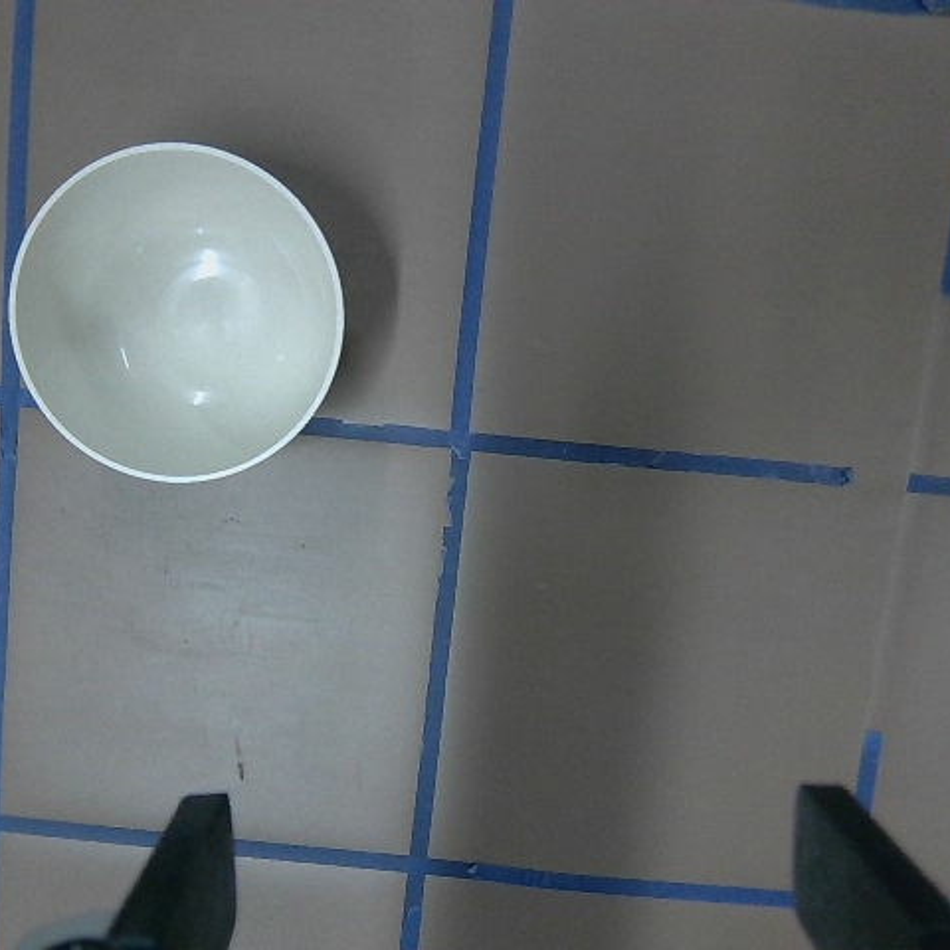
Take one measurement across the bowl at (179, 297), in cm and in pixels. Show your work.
Physical size: about 15.2 cm
Edges: (101, 461), (251, 162)
Size in the image = sqrt((251 - 101)^2 + (461 - 162)^2) = 335 px
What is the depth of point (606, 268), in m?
0.469
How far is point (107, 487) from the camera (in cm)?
48.9
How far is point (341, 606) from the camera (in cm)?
49.2
